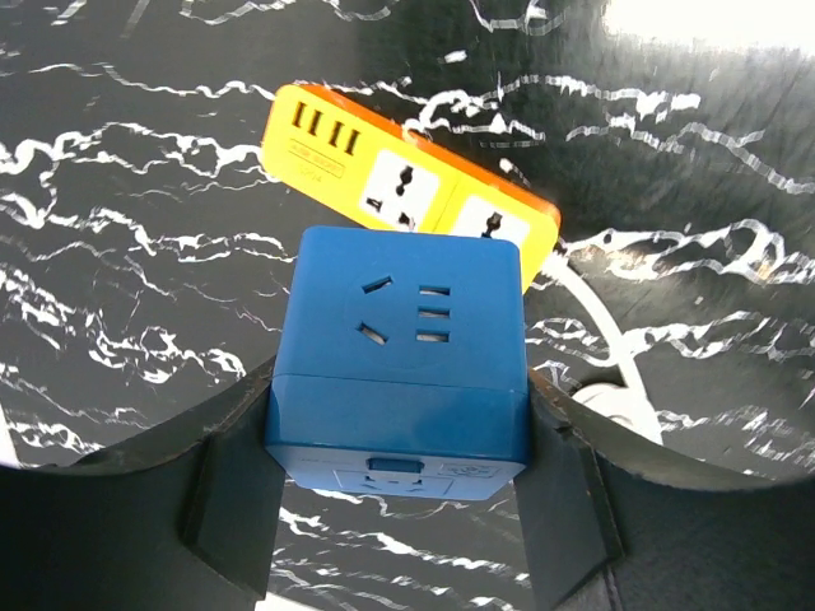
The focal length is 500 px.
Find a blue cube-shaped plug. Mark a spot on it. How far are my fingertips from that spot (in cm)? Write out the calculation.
Where the fingertips would meet: pixel (403, 374), depth ≈ 14.9 cm
Blue cube-shaped plug: pixel (400, 395), depth ≈ 11.1 cm
Forward = object depth − fingertip depth = 11.1 − 14.9 = -3.8 cm
Right of the fingertips ≈ 0.0 cm
Down from the fingertips ≈ 0.0 cm
Distance = √(forward² + right² + down²) = √((-3.8)² + 0.0² + 0.0²) = 3.8 cm
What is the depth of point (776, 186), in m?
0.230
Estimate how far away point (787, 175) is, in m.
0.227
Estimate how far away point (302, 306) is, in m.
0.120
